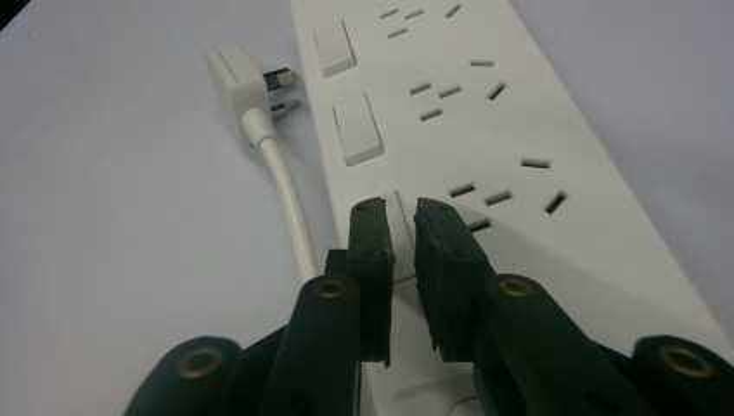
I need the actual distance from the plug at <236, 73> to the white power strip at <485, 130>, not the on-screen one. -> 0.103m
Distance from the surface at <411, 307> to the surface at <262, 113>? -> 0.108m
Checking: how far is the plug at <236, 73> from my camera right now? -> 0.155m
